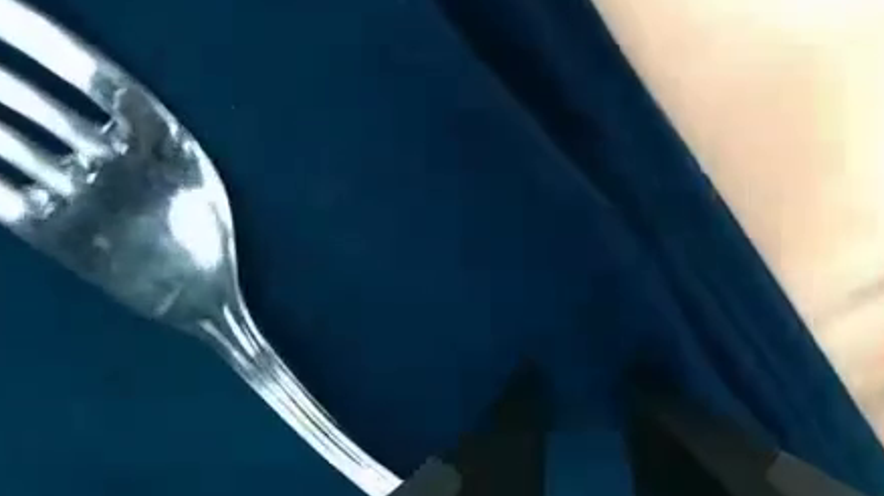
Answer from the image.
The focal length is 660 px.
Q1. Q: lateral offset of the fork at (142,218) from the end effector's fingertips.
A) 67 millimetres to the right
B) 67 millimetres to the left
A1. B

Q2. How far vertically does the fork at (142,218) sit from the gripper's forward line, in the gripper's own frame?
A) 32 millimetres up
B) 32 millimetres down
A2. A

